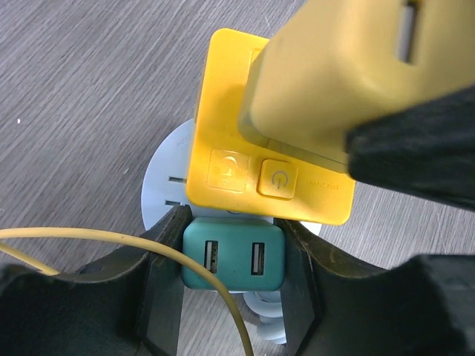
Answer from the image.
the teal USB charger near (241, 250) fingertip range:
4.1 centimetres.
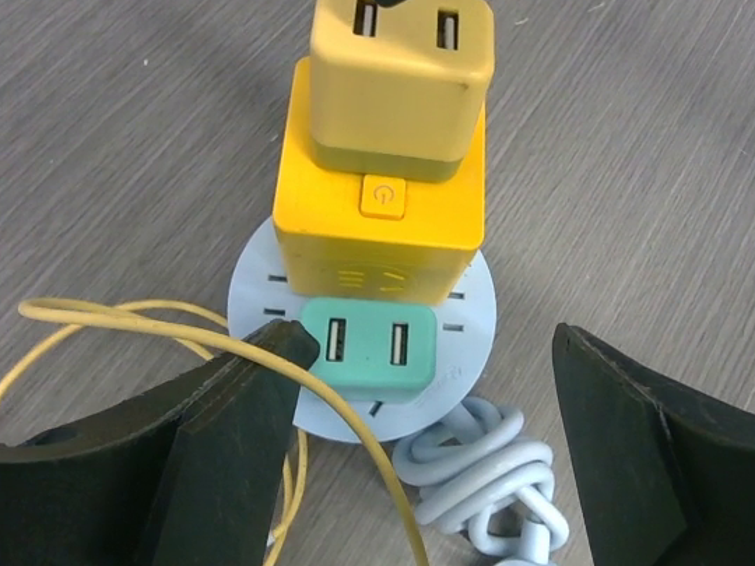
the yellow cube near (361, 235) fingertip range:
3.3 centimetres.
